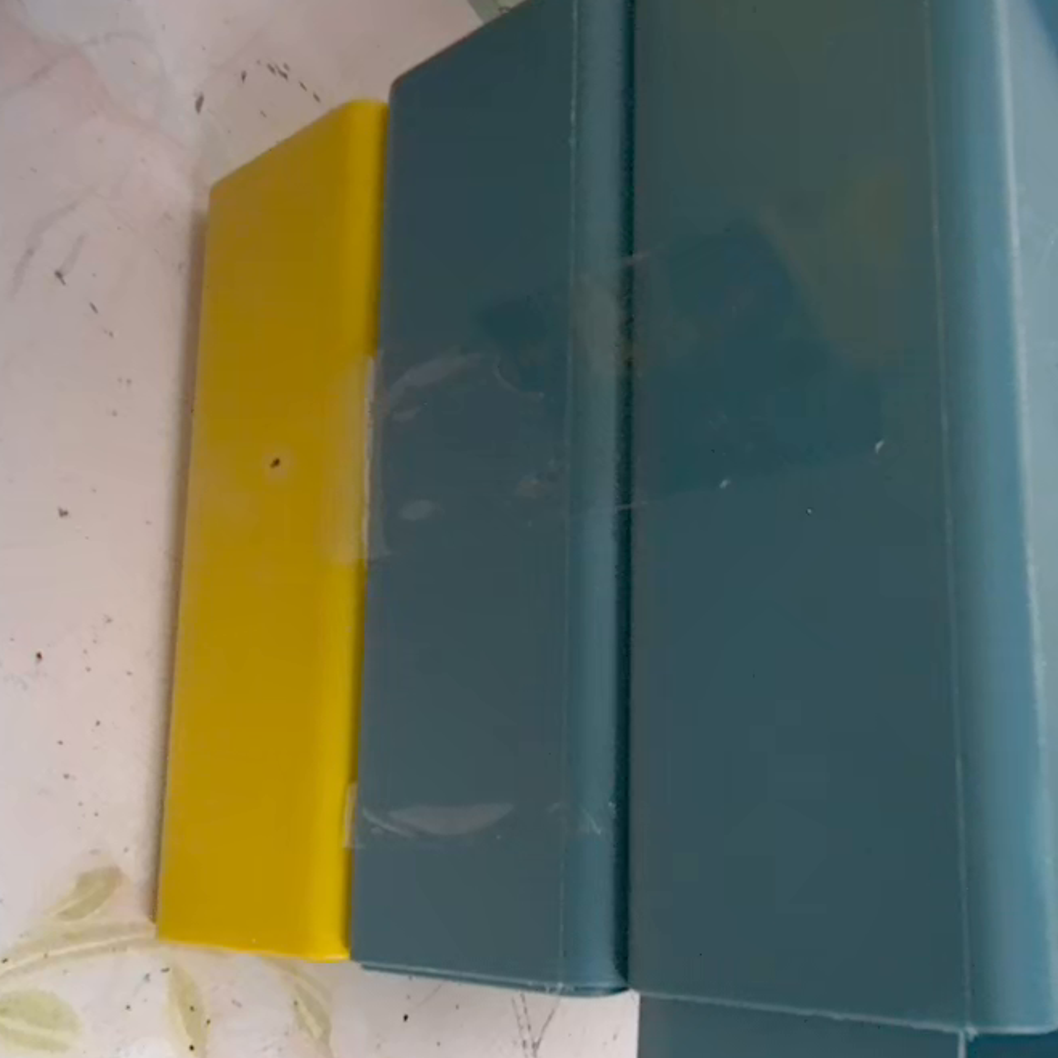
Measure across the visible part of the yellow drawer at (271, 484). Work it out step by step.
Actual size ≈ 19.5 cm
Endpoints: (251, 953), (287, 138)
Size in the image = sqrt((287 - 251)^2 + (953 - 138)^2) = 816 px
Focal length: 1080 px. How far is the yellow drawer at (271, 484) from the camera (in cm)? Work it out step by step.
Depth = focal length * actual size / size in the image = 1080 * 19.5 / 816 = 25.8 cm
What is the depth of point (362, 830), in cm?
24.0
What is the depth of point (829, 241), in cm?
18.9
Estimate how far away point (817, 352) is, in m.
0.187
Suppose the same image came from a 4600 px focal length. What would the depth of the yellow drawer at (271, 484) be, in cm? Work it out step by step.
Depth = focal length * actual size / size in the image = 4600 * 19.5 / 816 = 109.9 cm
